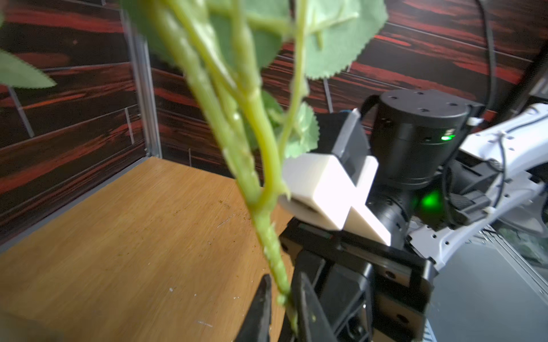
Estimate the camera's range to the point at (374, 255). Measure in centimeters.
I'd estimate 12.6 centimeters.
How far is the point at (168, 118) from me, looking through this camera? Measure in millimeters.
634 millimeters or so.
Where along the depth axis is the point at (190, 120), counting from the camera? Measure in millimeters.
About 626 millimeters from the camera.
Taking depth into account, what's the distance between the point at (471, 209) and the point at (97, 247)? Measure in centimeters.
About 59.7 centimeters.
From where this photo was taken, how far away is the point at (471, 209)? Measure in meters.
Around 0.183 meters.
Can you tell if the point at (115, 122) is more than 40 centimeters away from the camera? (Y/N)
Y.
